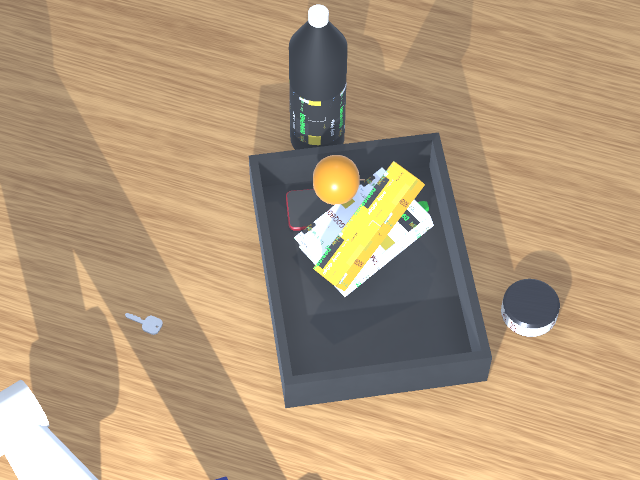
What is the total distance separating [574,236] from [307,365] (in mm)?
473

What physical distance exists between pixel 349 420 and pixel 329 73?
0.513 meters

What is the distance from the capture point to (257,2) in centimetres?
267.9

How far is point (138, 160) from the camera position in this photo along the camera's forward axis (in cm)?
250.6

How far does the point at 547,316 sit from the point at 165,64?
776 mm

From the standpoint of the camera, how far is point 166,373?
230.6 centimetres

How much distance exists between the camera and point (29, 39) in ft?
8.642

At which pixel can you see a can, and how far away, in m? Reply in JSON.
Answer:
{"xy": [530, 307], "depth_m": 2.328}

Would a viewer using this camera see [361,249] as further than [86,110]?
No

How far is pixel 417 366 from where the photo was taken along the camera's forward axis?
2.230 meters

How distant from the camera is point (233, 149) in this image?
99.13 inches

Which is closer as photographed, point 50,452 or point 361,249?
point 50,452

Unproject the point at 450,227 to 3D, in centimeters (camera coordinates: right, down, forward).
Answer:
(19.8, -1.9, 237.3)

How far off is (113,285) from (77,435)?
252 mm

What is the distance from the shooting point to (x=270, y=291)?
229.4 centimetres

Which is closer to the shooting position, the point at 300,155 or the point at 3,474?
the point at 3,474

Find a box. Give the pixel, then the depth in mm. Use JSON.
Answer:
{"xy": [369, 226], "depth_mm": 2293}

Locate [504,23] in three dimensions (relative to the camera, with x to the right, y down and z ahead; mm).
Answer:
(314, -368, 2659)

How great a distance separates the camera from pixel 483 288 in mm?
2385
